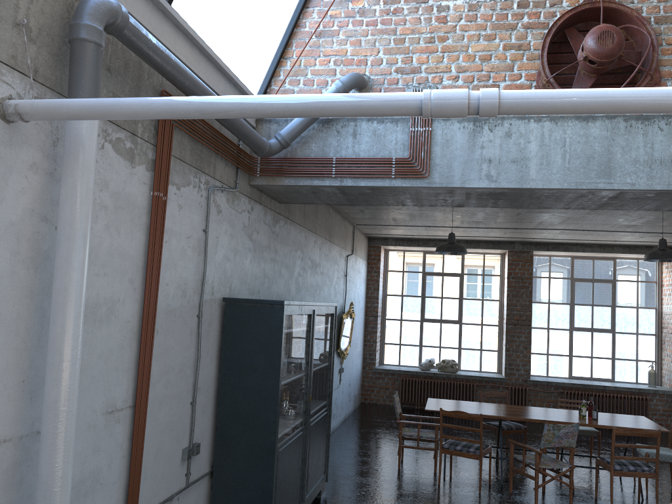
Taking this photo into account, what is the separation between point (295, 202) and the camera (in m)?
6.69

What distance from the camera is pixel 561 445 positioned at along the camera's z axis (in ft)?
23.1

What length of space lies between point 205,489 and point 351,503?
2323mm

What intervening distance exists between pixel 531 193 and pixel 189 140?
3147 millimetres

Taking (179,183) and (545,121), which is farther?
(545,121)

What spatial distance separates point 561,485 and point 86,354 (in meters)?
6.88

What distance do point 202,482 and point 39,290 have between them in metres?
2.71

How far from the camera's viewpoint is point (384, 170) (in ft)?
18.0

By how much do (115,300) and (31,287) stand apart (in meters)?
0.75

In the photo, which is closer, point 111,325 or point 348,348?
point 111,325

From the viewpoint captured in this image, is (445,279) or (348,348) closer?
(348,348)

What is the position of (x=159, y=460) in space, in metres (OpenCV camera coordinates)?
(-1.27, 1.50, 4.19)

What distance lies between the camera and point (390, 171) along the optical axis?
5483 millimetres

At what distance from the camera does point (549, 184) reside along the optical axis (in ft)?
17.1

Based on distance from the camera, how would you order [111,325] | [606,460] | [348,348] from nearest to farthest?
1. [111,325]
2. [606,460]
3. [348,348]

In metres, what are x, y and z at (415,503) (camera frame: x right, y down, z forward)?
(0.94, 2.96, 6.86)

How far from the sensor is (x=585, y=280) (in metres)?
13.6

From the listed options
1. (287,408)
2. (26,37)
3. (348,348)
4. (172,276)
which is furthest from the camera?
(348,348)

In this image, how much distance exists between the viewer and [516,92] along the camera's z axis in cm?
219

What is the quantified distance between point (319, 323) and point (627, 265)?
9.81 metres

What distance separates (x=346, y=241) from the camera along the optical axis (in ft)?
36.5

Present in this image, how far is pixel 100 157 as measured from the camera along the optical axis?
11.1 ft

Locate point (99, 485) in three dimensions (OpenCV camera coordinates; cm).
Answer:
(-141, 140, 348)
